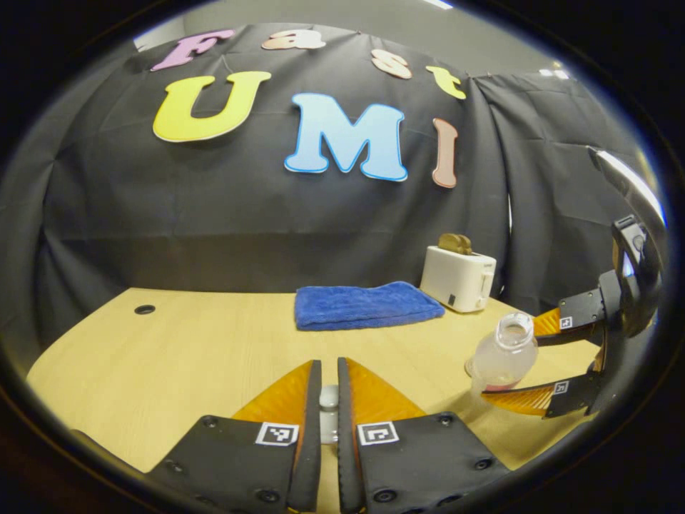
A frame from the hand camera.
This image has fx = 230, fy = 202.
Q1. distance camera the teapot lid at (328, 397)
A1. 0.090 meters

Q2. Straight-line distance, the white toaster at (459, 278) to the wooden table at (192, 350)?
A2. 0.649 meters

Q3. how far past the wooden table at (192, 350) is the white toaster at (459, 278), depth-wise
A3. 0.255 meters

